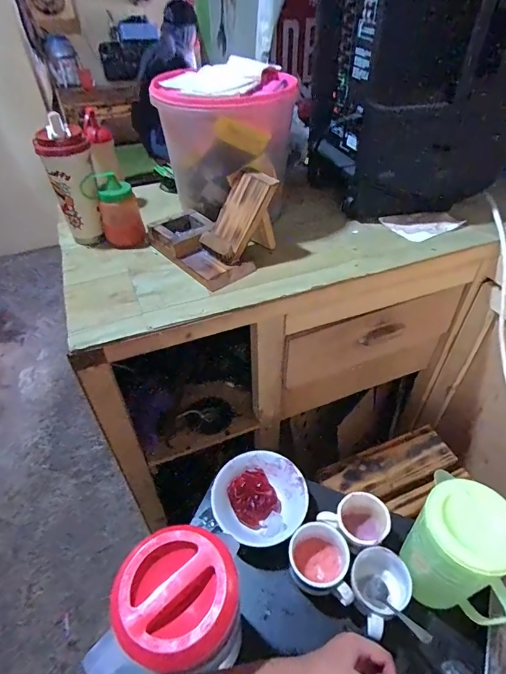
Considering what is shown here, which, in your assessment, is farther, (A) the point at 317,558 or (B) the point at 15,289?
(B) the point at 15,289

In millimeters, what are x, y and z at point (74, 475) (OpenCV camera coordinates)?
(-703, 548, 1579)

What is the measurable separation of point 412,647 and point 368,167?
0.796 meters

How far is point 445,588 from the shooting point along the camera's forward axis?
52.2 cm

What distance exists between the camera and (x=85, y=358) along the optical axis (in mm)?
577

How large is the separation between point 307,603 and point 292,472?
0.190m

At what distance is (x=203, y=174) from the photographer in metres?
0.774

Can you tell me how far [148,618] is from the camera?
394 mm

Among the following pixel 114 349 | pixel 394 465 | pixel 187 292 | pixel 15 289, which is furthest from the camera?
pixel 15 289

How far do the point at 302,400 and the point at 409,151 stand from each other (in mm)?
553

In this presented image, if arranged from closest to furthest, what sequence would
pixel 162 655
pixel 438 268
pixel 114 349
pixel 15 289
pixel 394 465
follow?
pixel 162 655, pixel 114 349, pixel 438 268, pixel 394 465, pixel 15 289

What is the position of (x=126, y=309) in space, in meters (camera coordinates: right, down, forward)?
(-0.198, -0.043, 0.627)

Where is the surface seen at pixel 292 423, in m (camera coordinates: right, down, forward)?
(0.102, 0.221, 1.024)

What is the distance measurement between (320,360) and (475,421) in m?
0.460

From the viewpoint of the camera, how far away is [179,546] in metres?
0.446

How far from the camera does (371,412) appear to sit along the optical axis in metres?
1.093

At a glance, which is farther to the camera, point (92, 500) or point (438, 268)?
point (92, 500)

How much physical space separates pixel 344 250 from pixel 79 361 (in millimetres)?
482

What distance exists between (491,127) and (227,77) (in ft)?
1.663

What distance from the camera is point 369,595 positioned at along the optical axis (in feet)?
1.890

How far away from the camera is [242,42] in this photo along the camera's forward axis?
118.9 cm

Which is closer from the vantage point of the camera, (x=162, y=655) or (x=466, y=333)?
(x=162, y=655)

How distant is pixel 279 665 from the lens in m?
0.427
